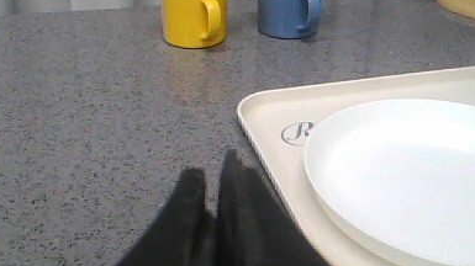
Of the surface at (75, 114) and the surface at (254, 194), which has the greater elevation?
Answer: The surface at (254, 194)
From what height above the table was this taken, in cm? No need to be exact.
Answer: 24 centimetres
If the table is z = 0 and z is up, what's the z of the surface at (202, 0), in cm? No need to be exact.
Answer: 5 centimetres
